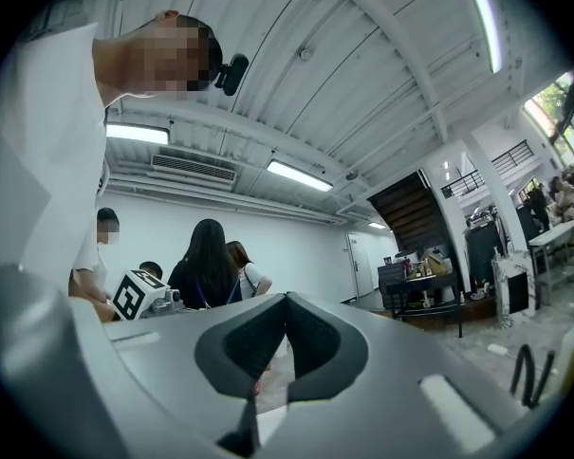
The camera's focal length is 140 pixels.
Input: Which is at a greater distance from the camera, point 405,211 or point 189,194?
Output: Point 405,211.
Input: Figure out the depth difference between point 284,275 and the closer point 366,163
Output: 0.56 m.
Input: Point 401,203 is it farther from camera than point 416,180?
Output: Yes.
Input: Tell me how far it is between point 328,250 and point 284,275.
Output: 1.51 m.
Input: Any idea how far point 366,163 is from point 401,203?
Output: 1.53 m.
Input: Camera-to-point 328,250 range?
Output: 3.71 m.
